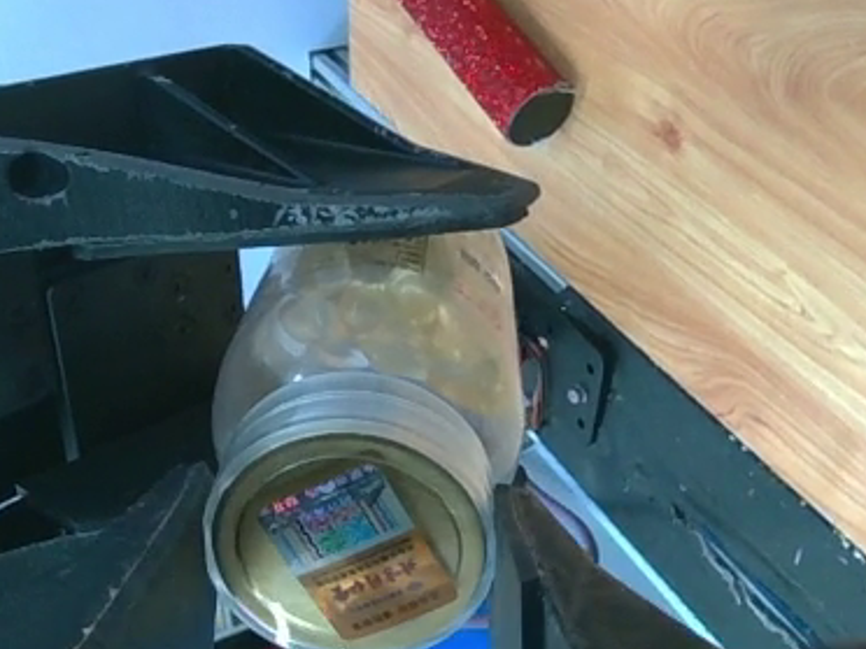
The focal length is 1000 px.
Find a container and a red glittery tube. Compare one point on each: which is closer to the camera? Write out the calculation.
Container: at (368, 394), depth: about 13.3 cm
Red glittery tube: at (492, 56), depth: about 50.1 cm
Comparison: 13.3 < 50.1
Answer: container
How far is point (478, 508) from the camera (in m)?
0.13
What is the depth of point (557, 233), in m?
0.55
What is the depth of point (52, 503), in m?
0.19
